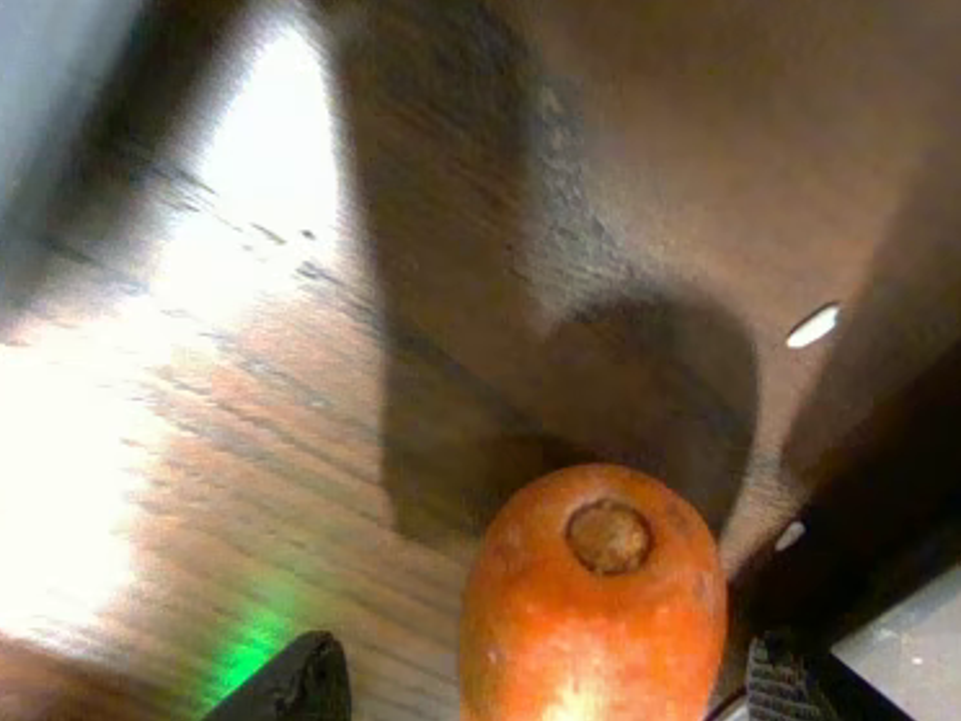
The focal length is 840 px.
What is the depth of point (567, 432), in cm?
10.0
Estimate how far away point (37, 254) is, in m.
0.085
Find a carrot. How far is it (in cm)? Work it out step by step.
Position in the image: (598, 585)
Endpoints: (461, 652), (722, 652)
Size in pixels = 722 - 461 = 261 px
Actual size ≈ 2.9 cm
Depth = focal length · actual size / size in pixels = 840 · 2.9 / 261 = 9.3 cm
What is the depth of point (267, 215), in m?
0.083
